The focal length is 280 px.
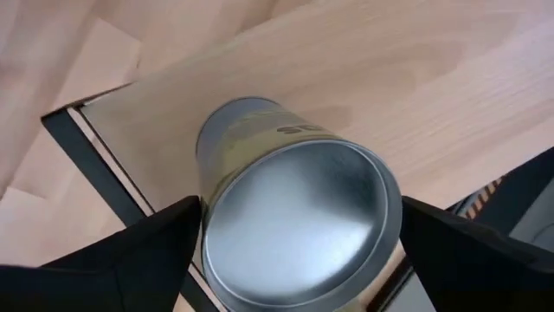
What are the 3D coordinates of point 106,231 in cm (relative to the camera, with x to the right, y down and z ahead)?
(-19.1, 8.3, 31.7)

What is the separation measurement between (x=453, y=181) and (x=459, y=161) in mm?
18

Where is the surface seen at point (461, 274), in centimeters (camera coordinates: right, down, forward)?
(5.0, 3.1, 7.4)

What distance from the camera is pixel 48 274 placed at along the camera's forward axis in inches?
1.74

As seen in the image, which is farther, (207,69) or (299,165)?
(207,69)

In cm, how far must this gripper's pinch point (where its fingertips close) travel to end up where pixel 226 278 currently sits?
4.2

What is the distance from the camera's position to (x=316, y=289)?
0.13m

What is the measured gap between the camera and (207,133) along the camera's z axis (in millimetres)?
158

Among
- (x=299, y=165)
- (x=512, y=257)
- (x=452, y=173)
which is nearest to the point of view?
(x=512, y=257)

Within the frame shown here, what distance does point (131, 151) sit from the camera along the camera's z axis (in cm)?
15.9

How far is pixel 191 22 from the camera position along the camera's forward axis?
0.903ft

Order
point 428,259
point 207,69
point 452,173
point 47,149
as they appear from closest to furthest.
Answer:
1. point 428,259
2. point 207,69
3. point 452,173
4. point 47,149

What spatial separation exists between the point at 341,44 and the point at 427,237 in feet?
0.42

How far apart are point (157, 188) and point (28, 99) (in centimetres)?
19.5

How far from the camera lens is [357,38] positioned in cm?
17.6

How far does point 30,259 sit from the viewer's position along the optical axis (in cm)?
30.4

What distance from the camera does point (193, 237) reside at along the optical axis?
9.9 centimetres

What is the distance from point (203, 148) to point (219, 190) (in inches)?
2.65

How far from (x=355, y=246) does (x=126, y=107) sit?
136 millimetres

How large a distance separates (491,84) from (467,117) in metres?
0.03

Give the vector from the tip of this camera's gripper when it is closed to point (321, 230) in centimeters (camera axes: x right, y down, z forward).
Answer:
(0.9, 1.2, 1.0)

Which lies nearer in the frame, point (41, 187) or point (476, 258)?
point (476, 258)

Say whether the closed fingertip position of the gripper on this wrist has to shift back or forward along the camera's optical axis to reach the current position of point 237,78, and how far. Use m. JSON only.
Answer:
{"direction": "forward", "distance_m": 0.054}

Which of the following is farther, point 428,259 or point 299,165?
point 299,165

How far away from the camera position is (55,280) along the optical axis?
1.78 inches

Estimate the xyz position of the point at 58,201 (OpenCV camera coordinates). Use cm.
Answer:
(-22.8, 4.5, 29.3)

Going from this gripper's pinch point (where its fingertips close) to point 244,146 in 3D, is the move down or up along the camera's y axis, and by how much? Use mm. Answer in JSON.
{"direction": "up", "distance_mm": 23}
